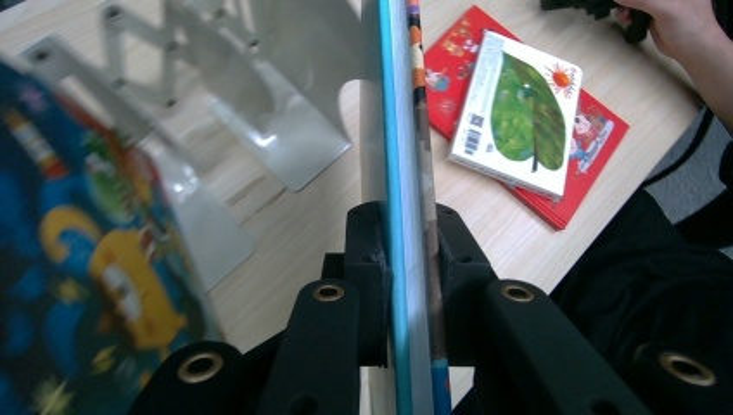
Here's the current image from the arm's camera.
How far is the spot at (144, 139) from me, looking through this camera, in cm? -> The camera is 37cm from the spot at (144, 139).
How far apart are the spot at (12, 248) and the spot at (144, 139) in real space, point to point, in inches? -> Somewhere around 9in.
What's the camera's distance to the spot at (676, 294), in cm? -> Maybe 44cm.
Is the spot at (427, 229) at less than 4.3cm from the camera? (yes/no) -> no
